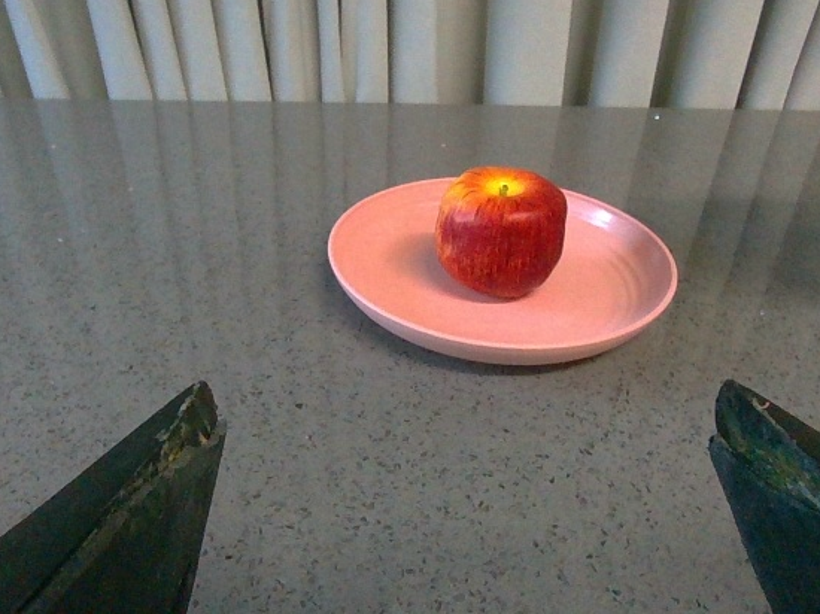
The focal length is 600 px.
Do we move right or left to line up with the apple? right
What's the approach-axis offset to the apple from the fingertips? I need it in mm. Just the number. 189
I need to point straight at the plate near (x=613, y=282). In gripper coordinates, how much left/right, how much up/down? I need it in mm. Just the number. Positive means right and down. +116, +114
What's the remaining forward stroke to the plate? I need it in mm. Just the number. 219
